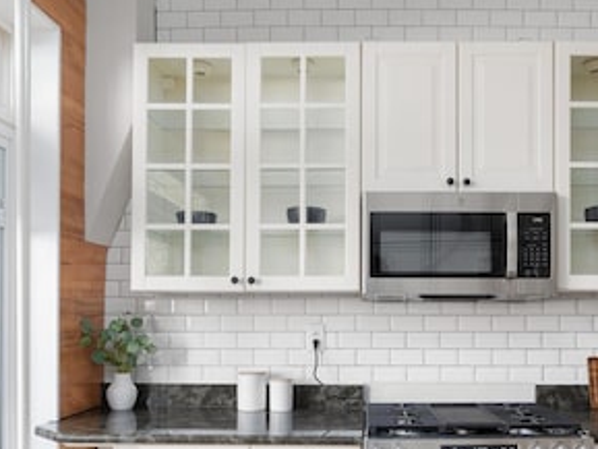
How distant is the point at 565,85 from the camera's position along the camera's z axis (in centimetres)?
299

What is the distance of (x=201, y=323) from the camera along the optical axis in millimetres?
3377

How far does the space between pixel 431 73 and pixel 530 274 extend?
878 millimetres

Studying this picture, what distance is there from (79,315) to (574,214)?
6.69 feet

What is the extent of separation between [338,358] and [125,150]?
1.25 m

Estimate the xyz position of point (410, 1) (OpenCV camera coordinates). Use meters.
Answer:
(0.50, -0.98, 3.47)

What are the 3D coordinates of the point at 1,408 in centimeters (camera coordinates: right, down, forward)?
(-107, 67, 281)

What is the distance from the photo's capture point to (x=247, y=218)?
3.06m

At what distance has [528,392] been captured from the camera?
126 inches

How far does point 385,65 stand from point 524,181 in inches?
28.0

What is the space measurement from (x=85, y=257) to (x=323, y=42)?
1.34m

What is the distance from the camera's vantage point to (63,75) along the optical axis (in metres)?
3.13

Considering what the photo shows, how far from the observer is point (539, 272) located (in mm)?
2891

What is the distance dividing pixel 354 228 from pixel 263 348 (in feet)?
2.40

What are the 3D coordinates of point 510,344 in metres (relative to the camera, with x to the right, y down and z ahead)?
(0.93, 0.53, 3.24)

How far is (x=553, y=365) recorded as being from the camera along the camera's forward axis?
3215 millimetres

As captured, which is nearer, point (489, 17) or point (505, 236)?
point (505, 236)

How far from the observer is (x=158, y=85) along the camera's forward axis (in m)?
3.21

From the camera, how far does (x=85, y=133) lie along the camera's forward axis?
3287mm
